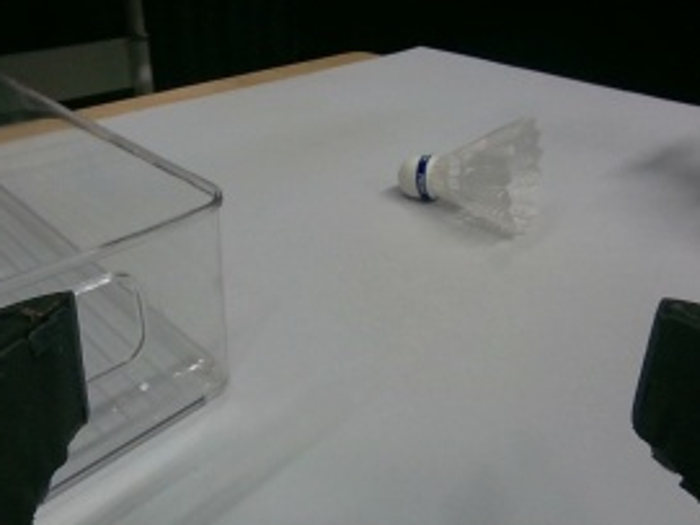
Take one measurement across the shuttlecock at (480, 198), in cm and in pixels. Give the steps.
Real size ≈ 5.1 cm
Endpoints: (462, 144), (491, 230)
Size in pixels = √((491 - 462)² + (230 - 144)²) = 91 px
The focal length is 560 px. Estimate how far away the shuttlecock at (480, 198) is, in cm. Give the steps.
Depth = focal length · real size / size in pixels = 560 · 5.1 / 91 = 31.4 cm
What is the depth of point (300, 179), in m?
0.360
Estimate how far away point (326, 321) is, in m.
0.242
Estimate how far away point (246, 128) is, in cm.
43.8
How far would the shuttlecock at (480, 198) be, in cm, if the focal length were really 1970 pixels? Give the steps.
Depth = focal length · real size / size in pixels = 1970 · 5.1 / 91 = 110.4 cm
